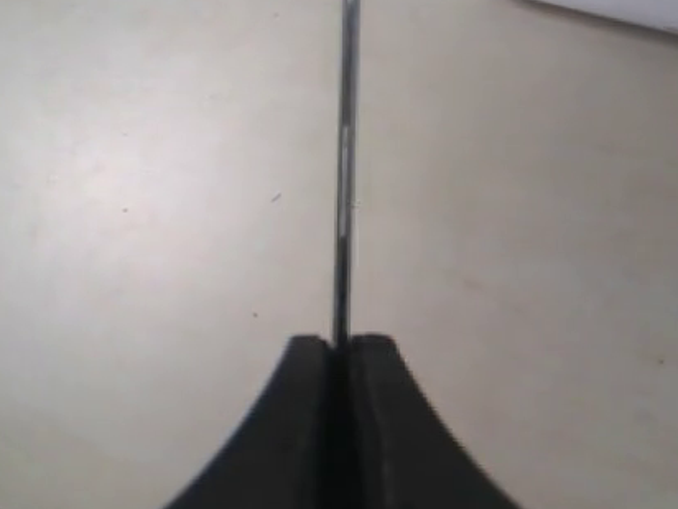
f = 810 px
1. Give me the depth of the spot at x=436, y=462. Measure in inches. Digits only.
3.3
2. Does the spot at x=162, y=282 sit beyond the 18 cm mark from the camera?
Yes
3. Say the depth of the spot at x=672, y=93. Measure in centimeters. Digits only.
28.6
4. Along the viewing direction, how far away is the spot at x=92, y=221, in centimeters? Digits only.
37.9
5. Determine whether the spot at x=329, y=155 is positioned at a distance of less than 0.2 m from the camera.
No
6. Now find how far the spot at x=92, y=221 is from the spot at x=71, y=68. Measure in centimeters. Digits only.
9.0
